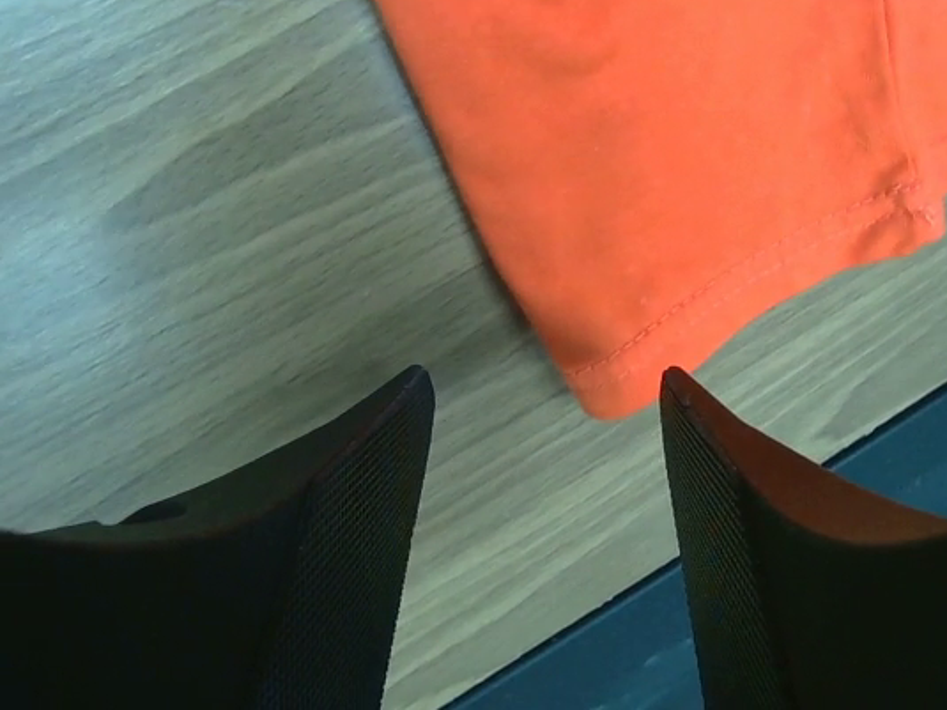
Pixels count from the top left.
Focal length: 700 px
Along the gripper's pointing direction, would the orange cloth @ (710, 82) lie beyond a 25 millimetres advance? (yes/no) yes
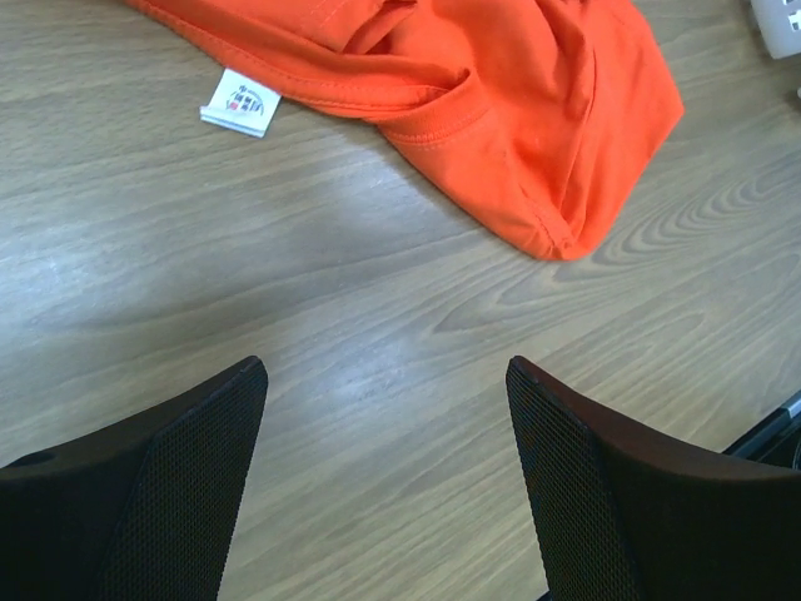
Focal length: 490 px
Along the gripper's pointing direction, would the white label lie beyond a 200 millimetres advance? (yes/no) no
